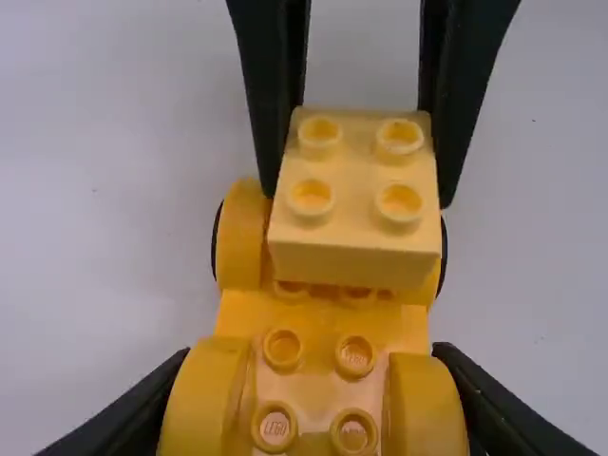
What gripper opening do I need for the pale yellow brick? Approx. 3.2cm
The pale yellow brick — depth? Approx. 7.7cm
